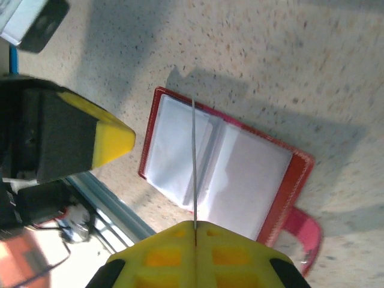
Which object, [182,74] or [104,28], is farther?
[104,28]

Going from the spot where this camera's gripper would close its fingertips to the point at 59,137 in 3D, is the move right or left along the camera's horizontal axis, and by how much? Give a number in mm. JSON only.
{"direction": "left", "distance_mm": 87}

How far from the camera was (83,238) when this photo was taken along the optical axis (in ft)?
1.296

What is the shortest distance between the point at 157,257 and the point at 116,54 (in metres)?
0.262

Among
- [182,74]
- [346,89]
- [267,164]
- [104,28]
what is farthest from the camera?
[104,28]

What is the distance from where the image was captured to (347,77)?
14.0 cm

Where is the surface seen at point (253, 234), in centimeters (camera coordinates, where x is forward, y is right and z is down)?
(18.4, 4.8, 6.9)

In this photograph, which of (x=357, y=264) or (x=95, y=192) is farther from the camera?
(x=95, y=192)

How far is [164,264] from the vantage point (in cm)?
7.2

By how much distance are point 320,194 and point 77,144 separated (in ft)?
0.548

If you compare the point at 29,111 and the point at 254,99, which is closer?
the point at 29,111

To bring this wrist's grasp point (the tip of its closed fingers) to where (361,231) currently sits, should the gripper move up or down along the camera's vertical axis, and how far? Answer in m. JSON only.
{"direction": "down", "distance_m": 0.019}

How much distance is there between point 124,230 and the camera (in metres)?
0.319

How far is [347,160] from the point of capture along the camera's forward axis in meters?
0.146

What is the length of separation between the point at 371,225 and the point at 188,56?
0.186 meters

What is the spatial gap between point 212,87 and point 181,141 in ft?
0.181

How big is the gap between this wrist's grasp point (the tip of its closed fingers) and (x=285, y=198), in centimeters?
9.5

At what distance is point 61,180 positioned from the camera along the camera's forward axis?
0.406 m

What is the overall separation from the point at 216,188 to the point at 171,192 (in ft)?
0.169

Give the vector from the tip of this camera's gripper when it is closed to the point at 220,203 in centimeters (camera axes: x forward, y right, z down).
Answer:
(10.7, 2.3, 1.4)

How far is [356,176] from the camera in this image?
14.4 centimetres

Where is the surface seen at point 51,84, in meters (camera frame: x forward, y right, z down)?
(0.175, -0.106, -0.047)

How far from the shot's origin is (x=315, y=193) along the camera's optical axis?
0.526ft

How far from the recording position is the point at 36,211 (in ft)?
1.183

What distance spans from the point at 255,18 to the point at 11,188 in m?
0.401

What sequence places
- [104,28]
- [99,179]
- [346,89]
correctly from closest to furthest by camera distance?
[346,89]
[104,28]
[99,179]

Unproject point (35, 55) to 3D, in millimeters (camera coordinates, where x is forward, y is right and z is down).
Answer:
(425, -289, -167)
